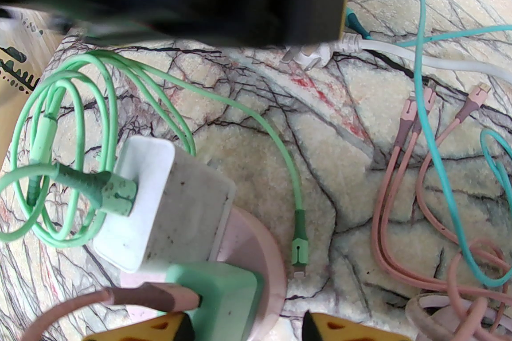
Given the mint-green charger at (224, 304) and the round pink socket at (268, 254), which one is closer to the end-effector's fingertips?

mint-green charger

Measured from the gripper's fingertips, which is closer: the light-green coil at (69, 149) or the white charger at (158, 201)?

white charger

